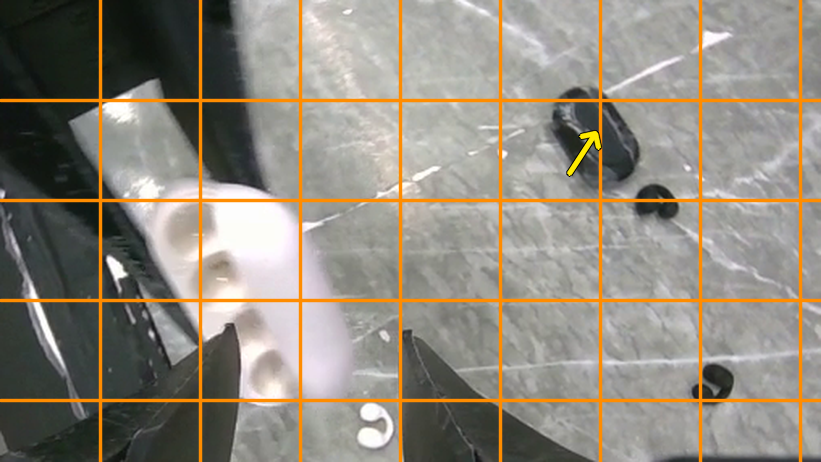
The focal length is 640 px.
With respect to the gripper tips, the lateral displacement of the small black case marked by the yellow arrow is 0.164 meters to the right.
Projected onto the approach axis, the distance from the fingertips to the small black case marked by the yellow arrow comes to 0.239 meters.
